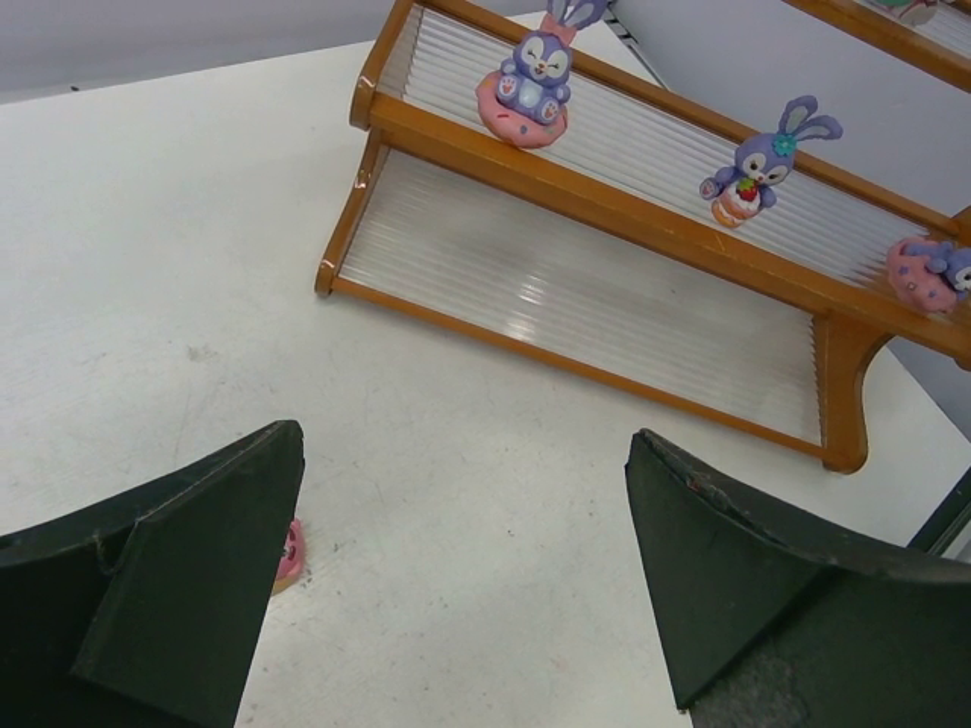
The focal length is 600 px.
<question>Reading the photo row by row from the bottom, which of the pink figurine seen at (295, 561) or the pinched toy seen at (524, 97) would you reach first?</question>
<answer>The pink figurine.</answer>
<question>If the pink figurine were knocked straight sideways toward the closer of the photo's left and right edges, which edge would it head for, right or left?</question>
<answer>Left.</answer>
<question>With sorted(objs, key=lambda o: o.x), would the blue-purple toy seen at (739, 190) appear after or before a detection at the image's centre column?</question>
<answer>After.</answer>
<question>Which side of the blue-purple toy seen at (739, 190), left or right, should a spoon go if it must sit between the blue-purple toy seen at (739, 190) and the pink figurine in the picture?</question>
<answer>Left.</answer>
